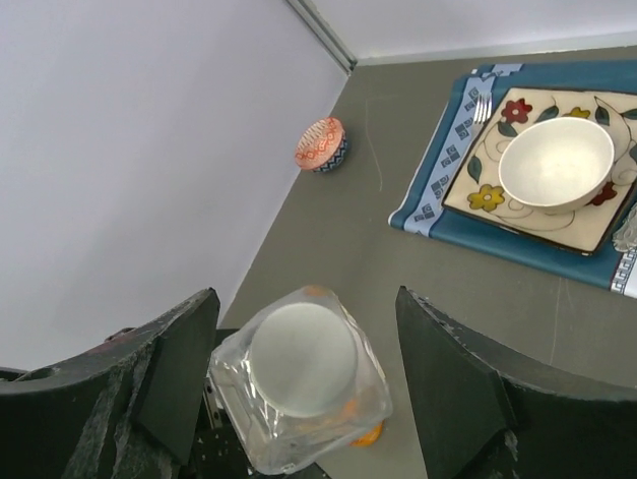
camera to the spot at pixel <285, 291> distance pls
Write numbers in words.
seventy-five centimetres
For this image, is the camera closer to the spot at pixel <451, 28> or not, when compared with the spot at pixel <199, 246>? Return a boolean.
true
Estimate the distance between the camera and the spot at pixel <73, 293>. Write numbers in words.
sixty-nine centimetres
